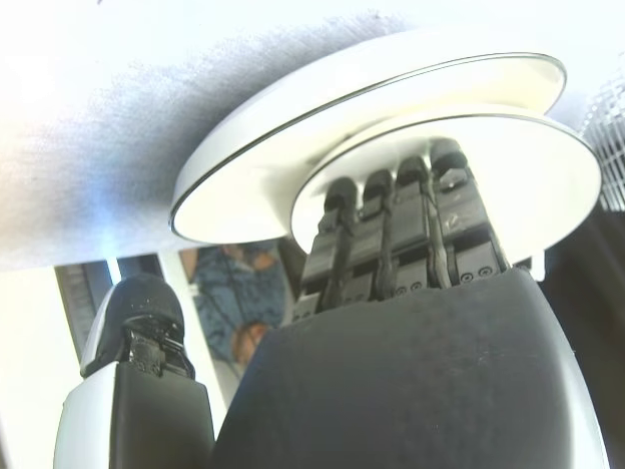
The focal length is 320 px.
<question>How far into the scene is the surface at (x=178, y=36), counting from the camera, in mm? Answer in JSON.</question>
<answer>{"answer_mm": 96}</answer>
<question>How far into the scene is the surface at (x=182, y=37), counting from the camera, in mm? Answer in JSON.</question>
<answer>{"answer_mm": 97}</answer>
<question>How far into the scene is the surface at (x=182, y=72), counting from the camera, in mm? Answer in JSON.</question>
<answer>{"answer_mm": 110}</answer>
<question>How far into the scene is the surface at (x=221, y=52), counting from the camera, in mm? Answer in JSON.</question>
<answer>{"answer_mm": 107}</answer>
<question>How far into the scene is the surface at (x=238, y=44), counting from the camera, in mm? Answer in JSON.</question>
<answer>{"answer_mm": 105}</answer>
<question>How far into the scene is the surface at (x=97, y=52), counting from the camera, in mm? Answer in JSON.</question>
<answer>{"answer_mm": 93}</answer>
